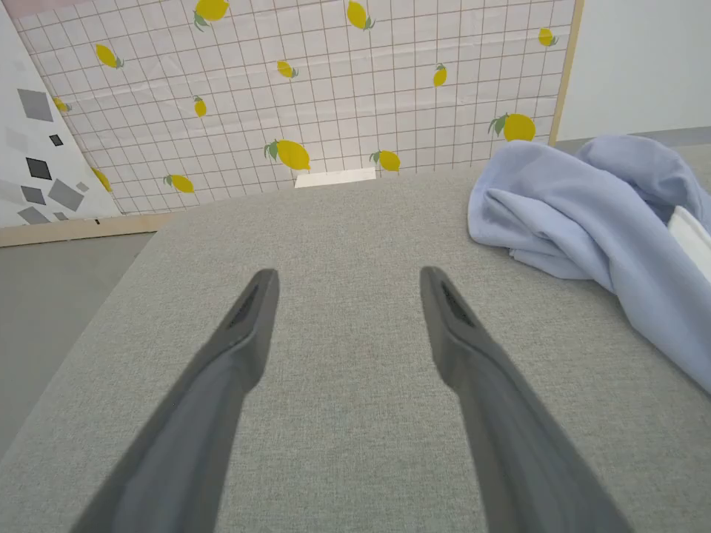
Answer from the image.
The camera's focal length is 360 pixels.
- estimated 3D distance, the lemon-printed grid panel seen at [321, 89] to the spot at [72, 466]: 33 inches.
